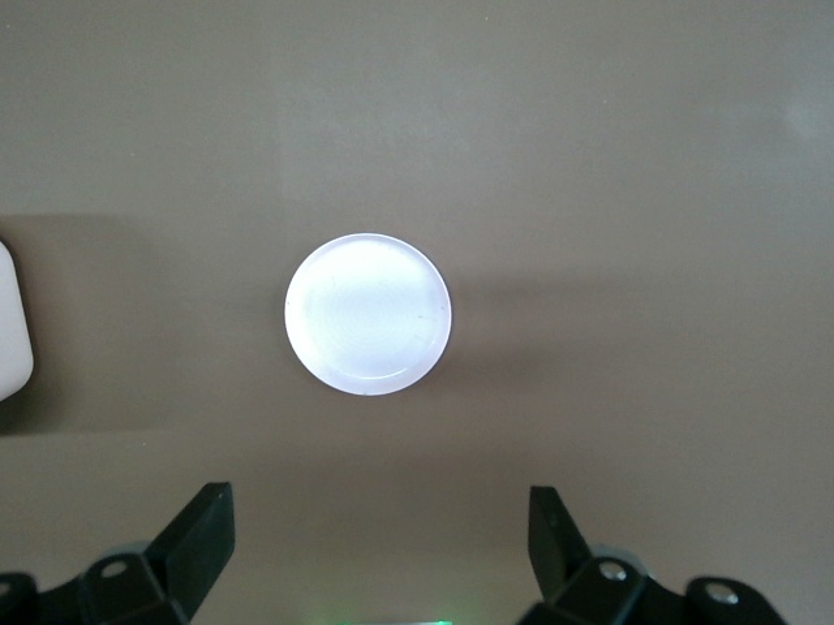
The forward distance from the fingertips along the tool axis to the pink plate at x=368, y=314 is 41.8 centimeters.
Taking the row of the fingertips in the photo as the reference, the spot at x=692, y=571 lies below it.
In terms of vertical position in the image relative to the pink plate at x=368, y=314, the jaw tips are further down.
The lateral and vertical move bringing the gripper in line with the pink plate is 4.5 centimeters to the left and 1.2 centimeters up.
